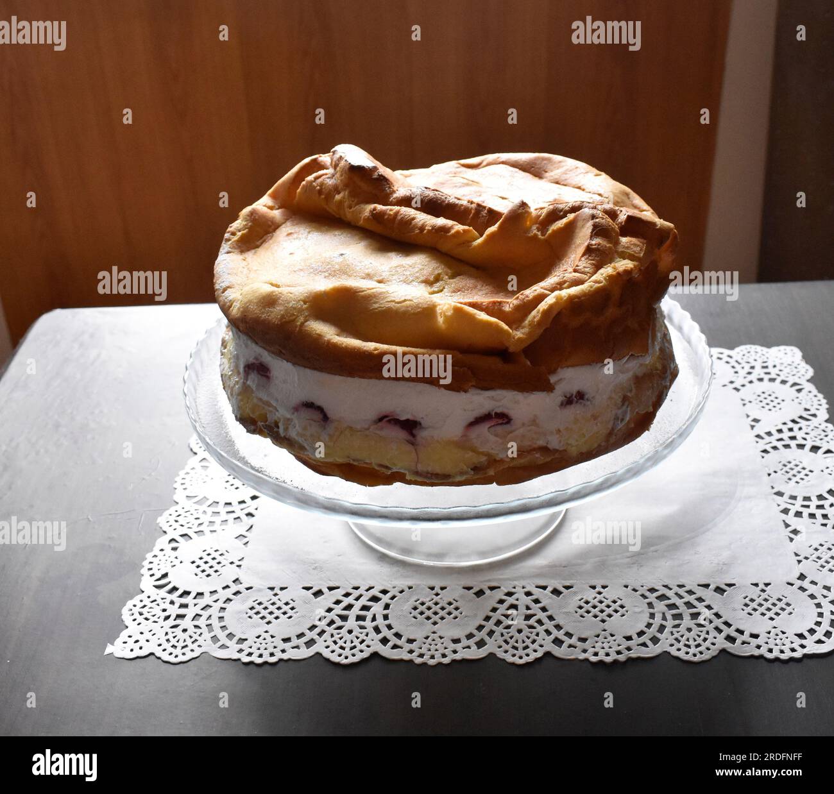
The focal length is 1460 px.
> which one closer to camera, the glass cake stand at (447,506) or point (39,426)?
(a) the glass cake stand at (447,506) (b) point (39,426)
a
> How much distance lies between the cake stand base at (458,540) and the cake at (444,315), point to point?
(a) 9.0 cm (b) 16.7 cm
b
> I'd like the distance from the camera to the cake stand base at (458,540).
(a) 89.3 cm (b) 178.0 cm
a
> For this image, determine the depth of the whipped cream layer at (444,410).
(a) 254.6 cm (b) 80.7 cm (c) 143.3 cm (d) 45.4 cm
b
